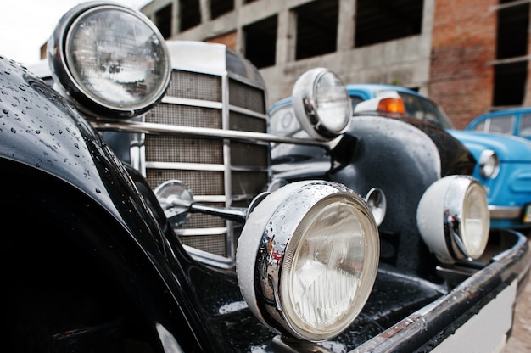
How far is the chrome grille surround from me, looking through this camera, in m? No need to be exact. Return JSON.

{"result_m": 1.3}

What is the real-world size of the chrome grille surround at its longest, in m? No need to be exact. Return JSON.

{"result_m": 0.6}

